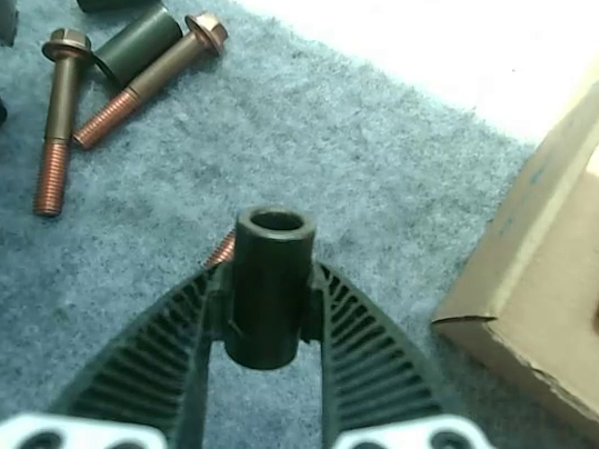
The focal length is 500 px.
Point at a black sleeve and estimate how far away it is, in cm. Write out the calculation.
Pixel: (273, 249)
Endpoints: (261, 369), (277, 208)
Apparent size = sqrt((277 - 261)^2 + (369 - 208)^2) = 162 px
Physical size ≈ 3.9 cm
Depth = focal length * physical size / apparent size = 500 * 3.9 / 162 = 12.0 cm
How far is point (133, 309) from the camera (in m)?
0.182
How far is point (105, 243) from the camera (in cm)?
19.0
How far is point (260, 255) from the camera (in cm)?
11.3
